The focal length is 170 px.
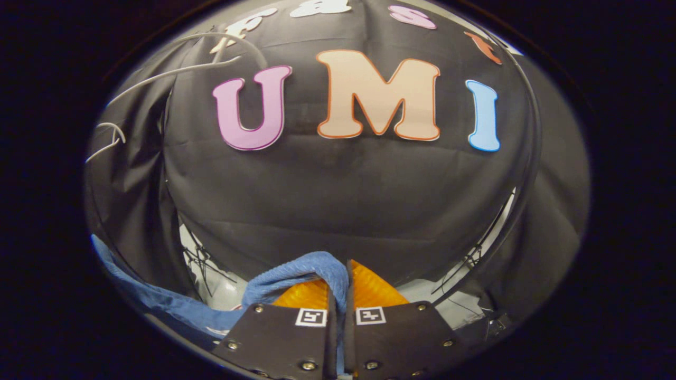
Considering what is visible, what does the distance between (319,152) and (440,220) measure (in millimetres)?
491

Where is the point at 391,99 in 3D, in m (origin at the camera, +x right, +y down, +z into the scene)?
(0.136, -0.281, 0.360)

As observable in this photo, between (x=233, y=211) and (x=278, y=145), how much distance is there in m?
0.348

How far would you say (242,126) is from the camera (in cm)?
42.3

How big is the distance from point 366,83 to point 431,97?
0.189m

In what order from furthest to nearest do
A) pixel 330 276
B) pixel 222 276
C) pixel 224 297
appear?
pixel 222 276 → pixel 224 297 → pixel 330 276

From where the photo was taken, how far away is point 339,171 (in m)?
0.472

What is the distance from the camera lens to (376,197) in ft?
1.650

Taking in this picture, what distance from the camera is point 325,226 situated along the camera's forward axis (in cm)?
56.5

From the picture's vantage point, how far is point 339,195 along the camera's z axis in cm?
50.7

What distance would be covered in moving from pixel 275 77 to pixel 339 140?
29.4cm

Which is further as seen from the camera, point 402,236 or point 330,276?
point 402,236

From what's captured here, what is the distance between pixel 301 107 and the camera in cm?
38.8

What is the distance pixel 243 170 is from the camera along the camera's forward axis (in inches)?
18.77

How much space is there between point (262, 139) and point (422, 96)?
0.481 meters

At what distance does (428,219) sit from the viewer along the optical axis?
52.7 cm

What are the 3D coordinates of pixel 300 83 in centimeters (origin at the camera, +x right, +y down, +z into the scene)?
(-10.5, -34.0, 35.3)

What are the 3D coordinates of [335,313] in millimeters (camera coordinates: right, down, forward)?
(-2, 69, 66)

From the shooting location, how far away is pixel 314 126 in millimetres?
413

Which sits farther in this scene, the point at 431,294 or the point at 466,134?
the point at 431,294

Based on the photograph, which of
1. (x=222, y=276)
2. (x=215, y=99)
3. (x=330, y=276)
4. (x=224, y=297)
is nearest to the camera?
(x=330, y=276)

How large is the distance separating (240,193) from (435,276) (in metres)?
1.202

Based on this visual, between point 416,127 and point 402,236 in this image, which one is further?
point 402,236
